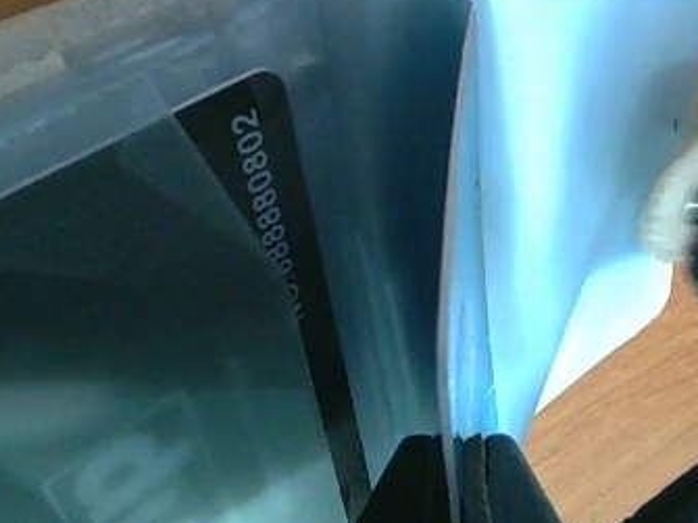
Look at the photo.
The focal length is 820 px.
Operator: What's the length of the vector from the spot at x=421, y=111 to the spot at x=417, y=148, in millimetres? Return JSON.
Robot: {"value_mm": 5}
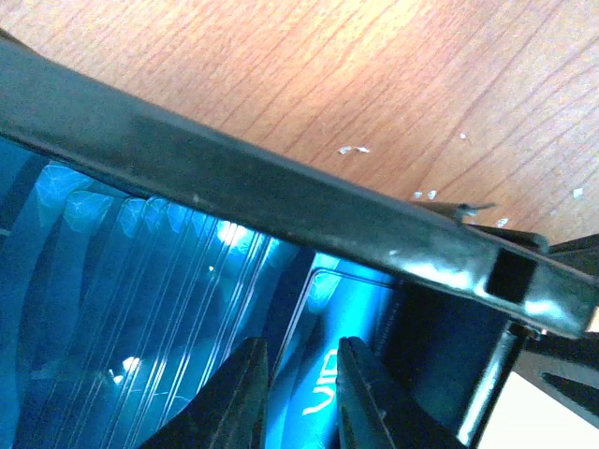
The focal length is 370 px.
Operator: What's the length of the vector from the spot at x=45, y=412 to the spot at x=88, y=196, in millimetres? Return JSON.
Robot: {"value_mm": 61}
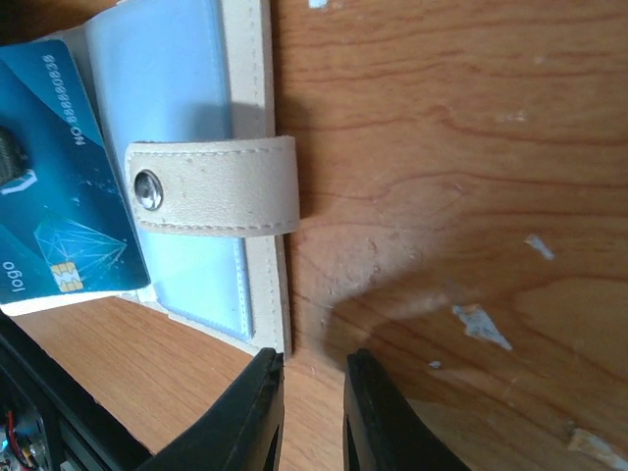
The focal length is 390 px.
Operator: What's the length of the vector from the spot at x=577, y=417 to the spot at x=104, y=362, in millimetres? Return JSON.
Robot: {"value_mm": 205}
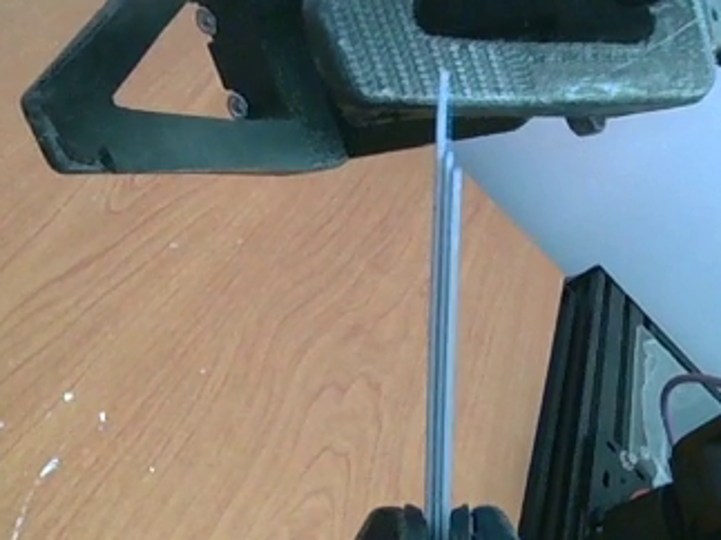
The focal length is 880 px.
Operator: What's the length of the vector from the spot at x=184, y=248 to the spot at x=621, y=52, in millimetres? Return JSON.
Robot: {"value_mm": 381}
